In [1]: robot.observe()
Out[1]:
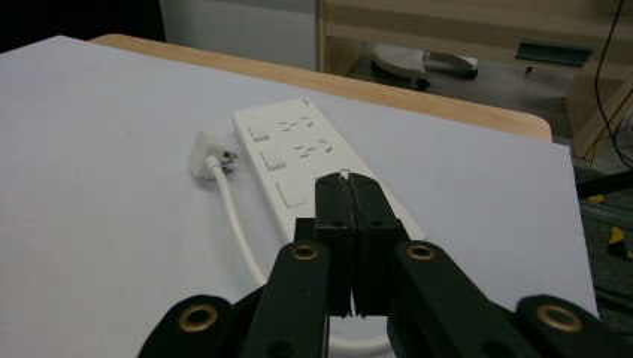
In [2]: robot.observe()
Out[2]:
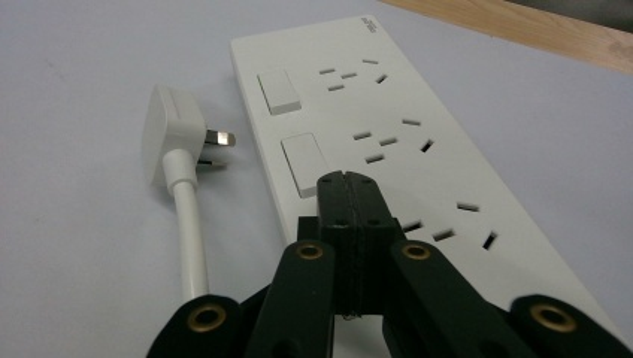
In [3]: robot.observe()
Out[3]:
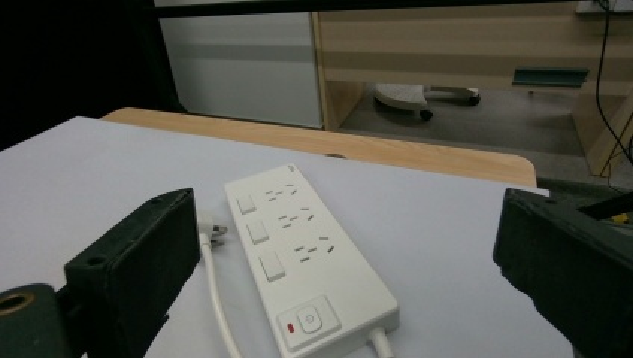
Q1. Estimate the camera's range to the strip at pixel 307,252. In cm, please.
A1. 26.8 cm

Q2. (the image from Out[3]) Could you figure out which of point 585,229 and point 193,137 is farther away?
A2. point 193,137

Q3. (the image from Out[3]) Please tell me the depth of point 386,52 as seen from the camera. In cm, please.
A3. 139.4 cm

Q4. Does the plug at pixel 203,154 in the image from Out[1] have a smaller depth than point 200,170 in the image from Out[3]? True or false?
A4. true

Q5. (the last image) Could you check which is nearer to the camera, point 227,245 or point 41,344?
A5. point 41,344

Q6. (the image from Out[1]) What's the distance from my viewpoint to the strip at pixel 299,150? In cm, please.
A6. 28.4 cm

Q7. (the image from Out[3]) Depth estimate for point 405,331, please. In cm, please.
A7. 23.1 cm

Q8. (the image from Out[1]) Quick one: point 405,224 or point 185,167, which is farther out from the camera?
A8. point 185,167

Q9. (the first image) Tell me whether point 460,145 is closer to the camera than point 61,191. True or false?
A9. false

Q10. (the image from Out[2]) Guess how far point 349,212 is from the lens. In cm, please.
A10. 7.9 cm

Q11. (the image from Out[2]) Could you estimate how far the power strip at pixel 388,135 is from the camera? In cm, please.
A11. 13.6 cm

